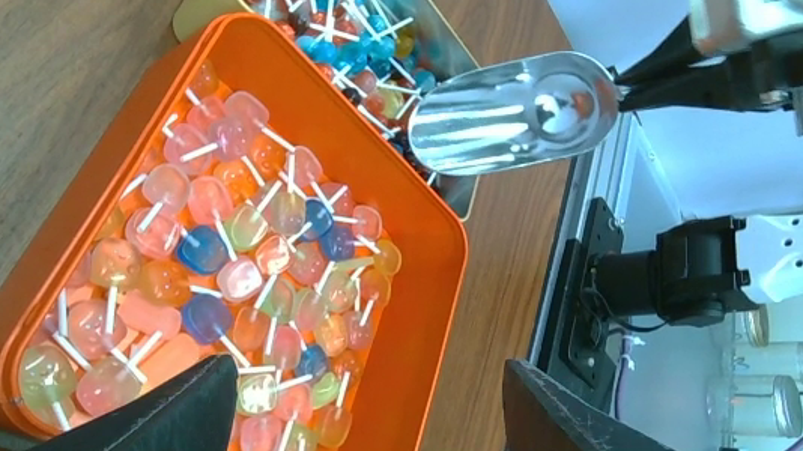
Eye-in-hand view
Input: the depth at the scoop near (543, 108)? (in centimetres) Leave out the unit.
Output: 32.6
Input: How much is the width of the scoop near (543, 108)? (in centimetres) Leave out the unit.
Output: 5.9
